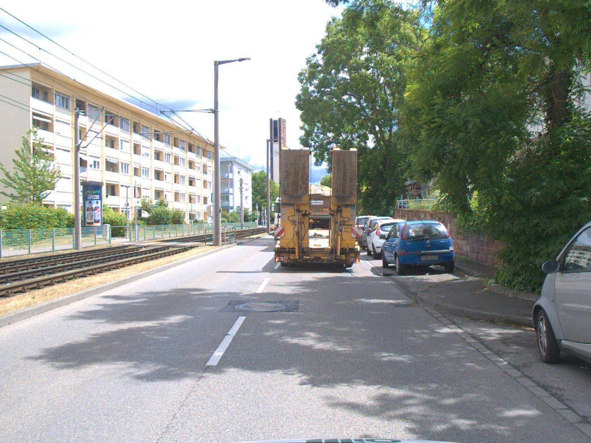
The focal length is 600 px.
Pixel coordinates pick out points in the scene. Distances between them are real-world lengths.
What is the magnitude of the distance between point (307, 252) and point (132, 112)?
206 feet

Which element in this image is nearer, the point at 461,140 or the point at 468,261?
the point at 461,140

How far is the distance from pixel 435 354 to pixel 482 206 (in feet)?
11.1

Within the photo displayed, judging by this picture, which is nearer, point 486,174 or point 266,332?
point 266,332

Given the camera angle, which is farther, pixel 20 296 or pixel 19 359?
pixel 20 296

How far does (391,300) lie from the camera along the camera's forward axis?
37.0 feet

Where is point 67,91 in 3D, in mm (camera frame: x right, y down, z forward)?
(-22715, -12359, 60454)

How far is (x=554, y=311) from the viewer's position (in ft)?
20.2

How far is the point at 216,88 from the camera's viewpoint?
3233cm

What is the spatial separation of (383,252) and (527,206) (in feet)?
33.6

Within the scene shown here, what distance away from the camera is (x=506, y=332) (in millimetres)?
7998

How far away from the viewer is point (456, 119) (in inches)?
375

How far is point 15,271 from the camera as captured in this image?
790 inches

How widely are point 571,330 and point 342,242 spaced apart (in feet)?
37.3

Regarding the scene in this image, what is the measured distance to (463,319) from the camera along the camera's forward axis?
9.08 m

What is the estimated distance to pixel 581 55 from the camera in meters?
6.49

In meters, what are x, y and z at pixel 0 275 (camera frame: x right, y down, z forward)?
(-9.12, 1.60, 18.88)

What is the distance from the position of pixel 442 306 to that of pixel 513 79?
3872mm

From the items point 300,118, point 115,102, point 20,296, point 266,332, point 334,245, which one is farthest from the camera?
point 115,102

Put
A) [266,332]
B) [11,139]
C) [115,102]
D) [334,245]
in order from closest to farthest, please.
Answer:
1. [266,332]
2. [334,245]
3. [11,139]
4. [115,102]

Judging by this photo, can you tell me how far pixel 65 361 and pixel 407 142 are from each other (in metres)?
6.87

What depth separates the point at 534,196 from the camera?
8.90 m

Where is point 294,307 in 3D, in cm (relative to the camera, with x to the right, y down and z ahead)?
(-2, 143, 1044)
